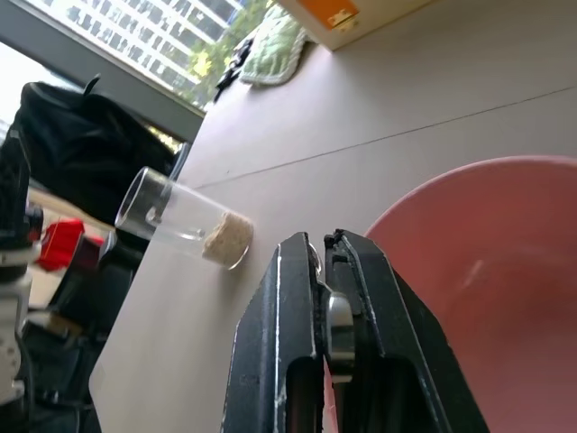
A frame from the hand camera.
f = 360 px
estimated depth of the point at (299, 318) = 62 mm
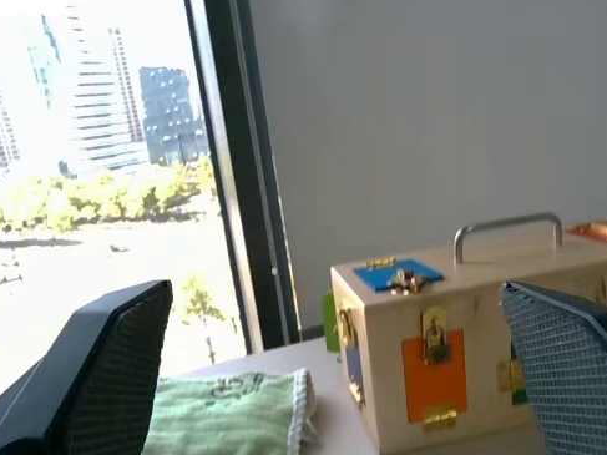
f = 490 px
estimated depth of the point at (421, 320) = 349 mm
